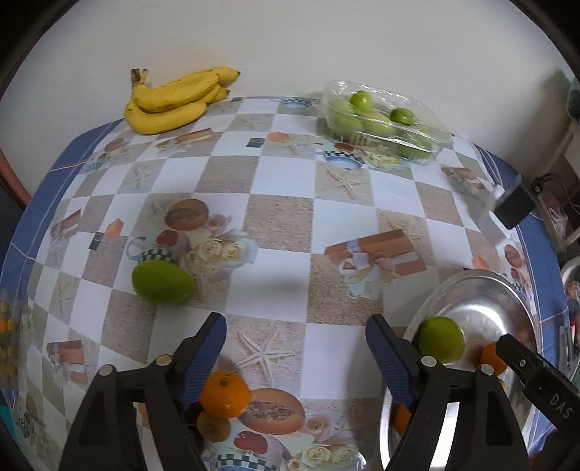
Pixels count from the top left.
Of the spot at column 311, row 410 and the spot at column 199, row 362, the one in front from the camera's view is the spot at column 199, row 362.
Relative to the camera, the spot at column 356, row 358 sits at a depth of 16 cm.
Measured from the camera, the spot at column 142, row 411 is 12 cm away.
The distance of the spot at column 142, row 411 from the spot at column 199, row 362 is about 14 cm.
